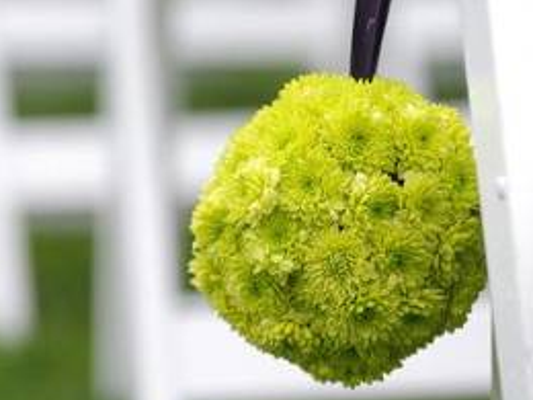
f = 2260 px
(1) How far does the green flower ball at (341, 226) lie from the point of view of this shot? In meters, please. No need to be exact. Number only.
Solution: 1.2
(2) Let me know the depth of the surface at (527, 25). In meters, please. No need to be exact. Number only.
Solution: 1.2
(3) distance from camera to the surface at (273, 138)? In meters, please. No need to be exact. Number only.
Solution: 1.2
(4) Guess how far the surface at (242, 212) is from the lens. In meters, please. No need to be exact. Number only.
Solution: 1.2
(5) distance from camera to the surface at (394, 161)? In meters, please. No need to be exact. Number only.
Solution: 1.2
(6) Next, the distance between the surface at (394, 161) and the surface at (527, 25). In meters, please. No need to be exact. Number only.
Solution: 0.1
